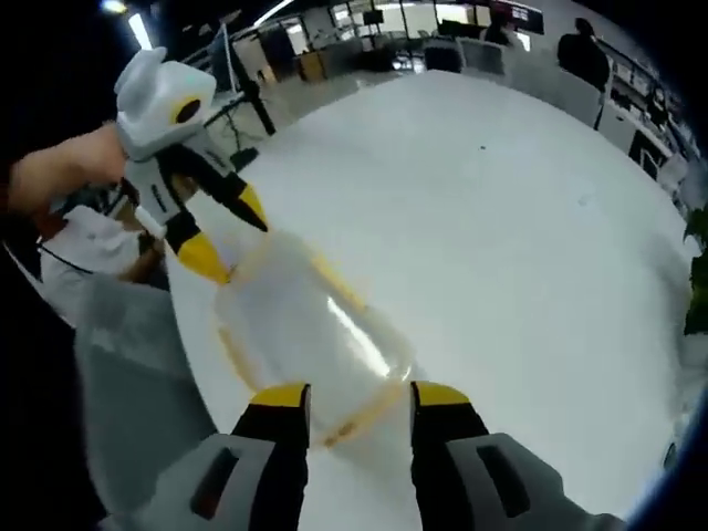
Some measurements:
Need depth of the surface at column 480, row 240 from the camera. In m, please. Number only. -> 0.256
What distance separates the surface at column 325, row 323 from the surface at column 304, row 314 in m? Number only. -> 0.028
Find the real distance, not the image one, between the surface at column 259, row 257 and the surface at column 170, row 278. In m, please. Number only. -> 0.219
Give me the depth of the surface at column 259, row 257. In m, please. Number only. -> 0.311
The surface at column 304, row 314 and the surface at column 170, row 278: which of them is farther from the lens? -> surface at column 170, row 278
